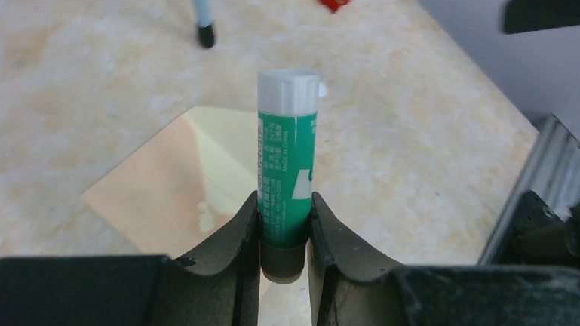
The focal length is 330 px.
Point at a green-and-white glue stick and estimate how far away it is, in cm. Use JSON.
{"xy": [288, 86], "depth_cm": 9.5}
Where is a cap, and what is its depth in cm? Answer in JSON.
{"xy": [281, 261], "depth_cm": 11.7}
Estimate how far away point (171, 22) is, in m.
0.35
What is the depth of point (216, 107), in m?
0.33
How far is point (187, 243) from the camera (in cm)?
26.5
